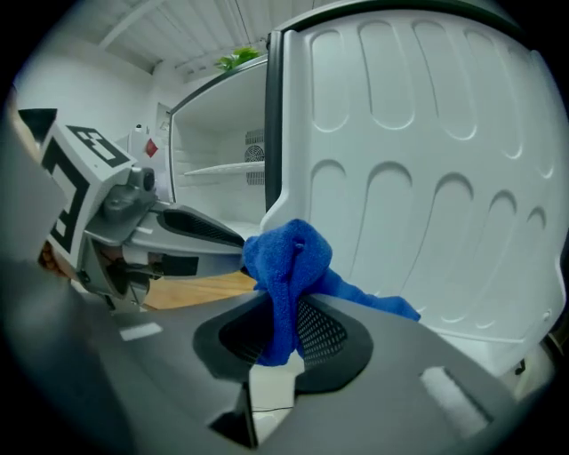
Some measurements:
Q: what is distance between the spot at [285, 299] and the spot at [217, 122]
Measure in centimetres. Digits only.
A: 56.5
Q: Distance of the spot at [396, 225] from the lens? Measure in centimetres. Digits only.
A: 10.6
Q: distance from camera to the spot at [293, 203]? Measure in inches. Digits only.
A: 5.8
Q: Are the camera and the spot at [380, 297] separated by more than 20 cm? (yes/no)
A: No
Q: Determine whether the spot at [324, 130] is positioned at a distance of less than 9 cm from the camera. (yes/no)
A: No
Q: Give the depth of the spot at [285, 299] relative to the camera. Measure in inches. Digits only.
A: 3.4
